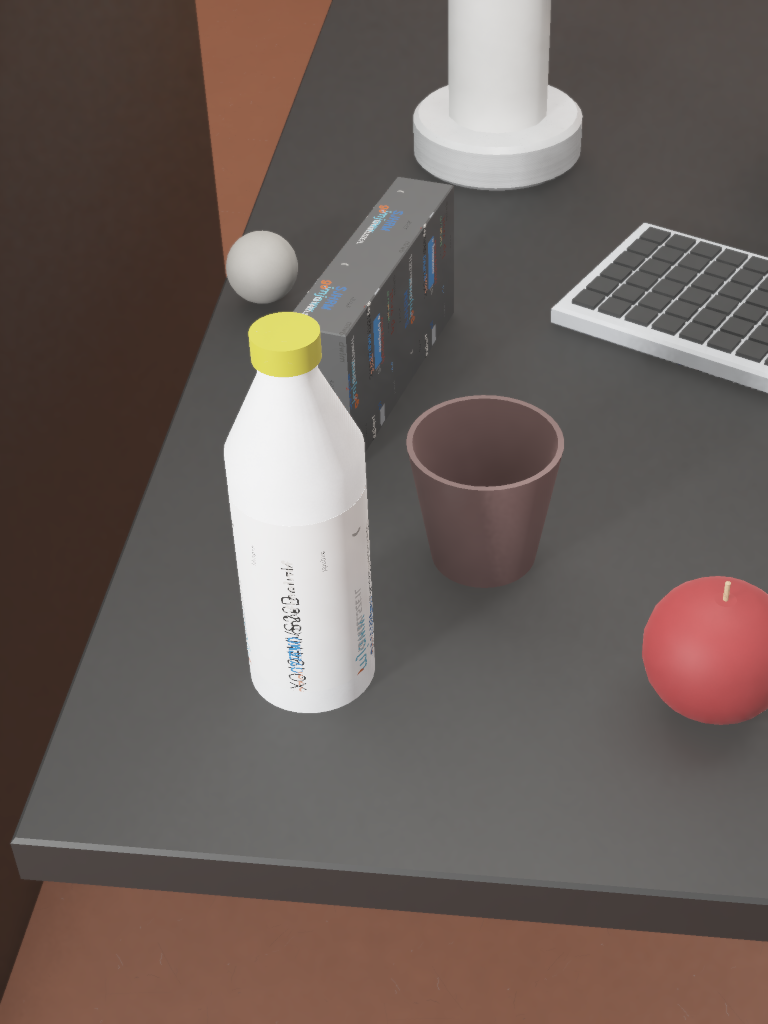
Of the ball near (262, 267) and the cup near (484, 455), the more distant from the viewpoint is the ball.
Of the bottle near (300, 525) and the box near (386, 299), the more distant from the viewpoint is the box.
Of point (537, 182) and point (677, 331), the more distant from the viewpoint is point (537, 182).
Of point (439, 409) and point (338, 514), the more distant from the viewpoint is point (439, 409).
